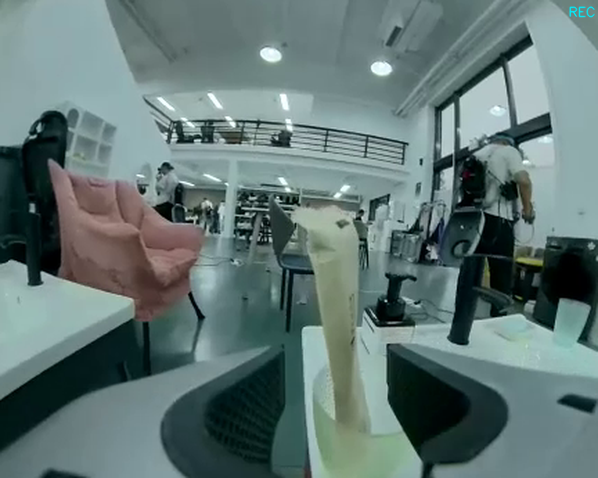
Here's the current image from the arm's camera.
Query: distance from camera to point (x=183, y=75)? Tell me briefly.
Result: Looks like 5.41 m.
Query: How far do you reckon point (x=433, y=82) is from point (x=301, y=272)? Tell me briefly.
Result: Just about 5.87 m.
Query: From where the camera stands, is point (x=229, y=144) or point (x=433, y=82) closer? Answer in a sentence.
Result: Point (x=433, y=82) is closer.
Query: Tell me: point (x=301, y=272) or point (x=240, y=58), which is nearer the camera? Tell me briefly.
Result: point (x=301, y=272)
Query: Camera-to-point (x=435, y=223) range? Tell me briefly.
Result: Roughly 4.01 m from the viewpoint.
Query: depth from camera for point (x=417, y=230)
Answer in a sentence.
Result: It's 4.74 m away.
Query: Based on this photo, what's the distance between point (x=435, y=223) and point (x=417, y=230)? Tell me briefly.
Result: Roughly 0.75 m.
